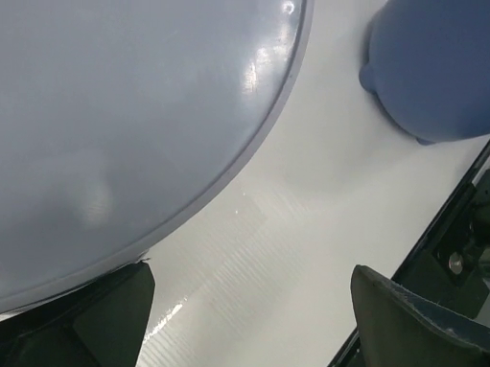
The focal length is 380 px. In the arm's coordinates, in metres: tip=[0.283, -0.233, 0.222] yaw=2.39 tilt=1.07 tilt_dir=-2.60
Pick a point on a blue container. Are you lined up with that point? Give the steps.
Blue container: pixel (462, 67)
Spot straight below the gripper: (152, 269)
Offset right in the image ≈ 0.270 m
Offset up in the image ≈ 0.202 m
Image right, in the arm's axes = (cos(yaw), sin(yaw)) = (cos(2.39), sin(2.39)) = (-0.731, 0.683)
Image up, in the arm's axes = (-sin(yaw), cos(yaw)) = (-0.683, -0.731)
Move = offset right * image right + offset up * image up = 0.270 * (-0.731, 0.683) + 0.202 * (-0.683, -0.731) = (-0.335, 0.037) m
New position = tip + move = (0.283, -0.233) + (-0.335, 0.037) = (-0.052, -0.196) m
Length of the move = sqrt((-0.335)^2 + 0.037^2) = 0.337 m
Lined up (within 0.02 m)? 0.337 >= 0.02, so no
